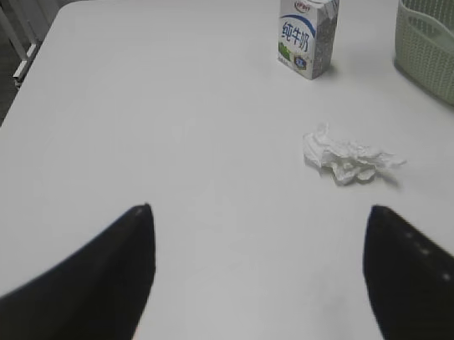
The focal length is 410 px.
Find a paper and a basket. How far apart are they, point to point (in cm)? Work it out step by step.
Paper: pixel (354, 162), depth: about 39.3 cm
Basket: pixel (448, 13), depth: about 56.5 cm
Difference in the image plane: about 25.4 cm
Depth difference = 56.5 - 39.3 = 17.2 cm
Straight-line distance = sqrt(difference in the image plane^2 + depth difference^2) = sqrt(25.4^2 + 17.2^2) = 30.7 cm
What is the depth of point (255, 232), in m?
0.370
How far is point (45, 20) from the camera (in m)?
1.621
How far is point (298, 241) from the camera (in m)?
0.363
